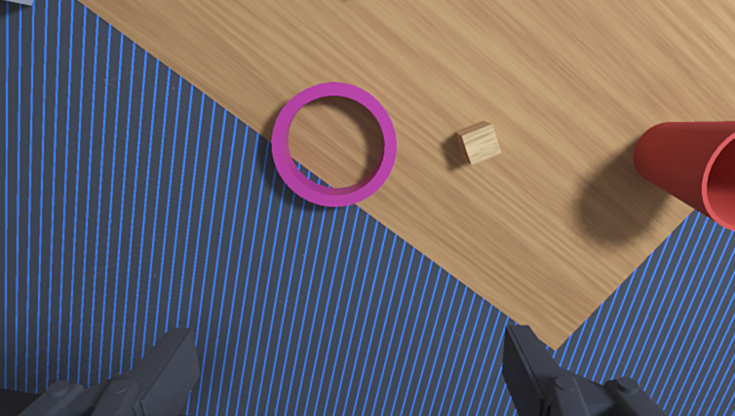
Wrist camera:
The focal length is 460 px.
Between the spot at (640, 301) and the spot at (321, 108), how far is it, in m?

About 0.334 meters.

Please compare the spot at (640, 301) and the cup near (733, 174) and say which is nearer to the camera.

The cup near (733, 174).

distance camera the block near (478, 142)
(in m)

About 0.347 meters.

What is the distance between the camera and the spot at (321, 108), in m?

About 0.361 meters.

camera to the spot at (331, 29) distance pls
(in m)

About 0.344 meters.

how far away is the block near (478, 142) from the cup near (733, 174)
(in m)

About 0.190 meters.

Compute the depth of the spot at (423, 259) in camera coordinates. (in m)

About 0.401 meters.

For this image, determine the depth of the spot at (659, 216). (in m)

About 0.395 meters.

